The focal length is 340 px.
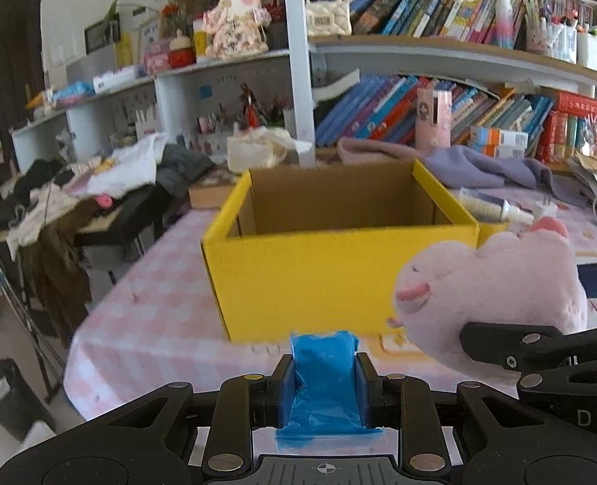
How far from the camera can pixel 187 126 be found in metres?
1.006

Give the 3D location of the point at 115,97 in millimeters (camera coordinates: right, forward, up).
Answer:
(-709, 1108, 571)

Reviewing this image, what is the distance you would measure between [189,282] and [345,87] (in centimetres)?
58.1

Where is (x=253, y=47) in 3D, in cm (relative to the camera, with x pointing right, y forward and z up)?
(-11.1, 70.7, 45.5)

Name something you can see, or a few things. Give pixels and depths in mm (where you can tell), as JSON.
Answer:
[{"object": "plush toy", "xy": [493, 288], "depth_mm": 131}, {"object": "purple cloth", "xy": [479, 168], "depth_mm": 673}, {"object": "blue plastic packet", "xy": [325, 375], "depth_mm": 134}, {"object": "white tube", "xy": [488, 202], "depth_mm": 438}, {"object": "black bin", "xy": [2, 392]}, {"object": "yellow cardboard box", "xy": [327, 283], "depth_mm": 298}]

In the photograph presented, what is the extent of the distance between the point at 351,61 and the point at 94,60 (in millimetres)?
930

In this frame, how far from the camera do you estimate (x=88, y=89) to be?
0.903 meters

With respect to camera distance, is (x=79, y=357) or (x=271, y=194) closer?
(x=79, y=357)

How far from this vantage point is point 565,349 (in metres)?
0.079

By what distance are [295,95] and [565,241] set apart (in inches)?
27.94

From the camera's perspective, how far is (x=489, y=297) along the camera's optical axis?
131 mm

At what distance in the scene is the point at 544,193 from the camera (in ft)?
2.111

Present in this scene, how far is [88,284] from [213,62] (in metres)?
0.619

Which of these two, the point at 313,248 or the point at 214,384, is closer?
the point at 313,248

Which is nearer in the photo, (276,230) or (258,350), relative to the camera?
(258,350)

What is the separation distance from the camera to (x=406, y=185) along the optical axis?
0.458m

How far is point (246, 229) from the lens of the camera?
0.444 metres

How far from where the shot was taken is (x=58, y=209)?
695 millimetres
